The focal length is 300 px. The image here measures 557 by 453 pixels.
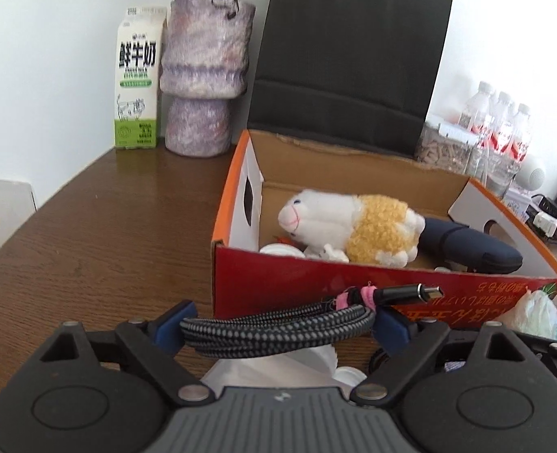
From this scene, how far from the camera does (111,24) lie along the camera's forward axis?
1.321 ft

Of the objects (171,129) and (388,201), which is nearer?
(388,201)

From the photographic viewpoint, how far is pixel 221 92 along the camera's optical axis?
0.38m

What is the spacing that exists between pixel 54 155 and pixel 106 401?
71.0 centimetres

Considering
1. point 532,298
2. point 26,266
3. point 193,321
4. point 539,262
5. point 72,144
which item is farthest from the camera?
point 72,144

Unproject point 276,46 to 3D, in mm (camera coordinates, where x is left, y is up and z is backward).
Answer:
(4, 239, -354)

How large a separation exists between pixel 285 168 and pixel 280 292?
0.734 feet

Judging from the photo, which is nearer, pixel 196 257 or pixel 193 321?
pixel 193 321

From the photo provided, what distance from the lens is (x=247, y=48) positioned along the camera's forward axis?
38.4 cm

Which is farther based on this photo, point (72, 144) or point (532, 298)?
point (72, 144)

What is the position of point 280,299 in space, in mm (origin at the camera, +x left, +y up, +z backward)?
(-1, -43, -177)

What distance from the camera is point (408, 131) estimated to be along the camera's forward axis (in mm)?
401

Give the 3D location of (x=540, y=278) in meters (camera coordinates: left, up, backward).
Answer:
(-0.215, -0.042, -0.177)

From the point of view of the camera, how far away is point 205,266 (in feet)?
0.80

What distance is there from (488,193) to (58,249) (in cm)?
49.9

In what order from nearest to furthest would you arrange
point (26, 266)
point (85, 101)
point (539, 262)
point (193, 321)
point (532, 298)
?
point (193, 321) → point (532, 298) → point (26, 266) → point (539, 262) → point (85, 101)

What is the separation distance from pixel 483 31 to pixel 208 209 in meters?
0.59

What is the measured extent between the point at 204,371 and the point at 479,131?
0.55 m

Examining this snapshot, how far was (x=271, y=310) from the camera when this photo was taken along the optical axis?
18.3 cm

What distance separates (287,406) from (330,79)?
1.334 ft

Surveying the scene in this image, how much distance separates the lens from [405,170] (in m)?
0.37

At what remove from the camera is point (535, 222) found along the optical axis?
0.46 m

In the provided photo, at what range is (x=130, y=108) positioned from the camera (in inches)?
15.93
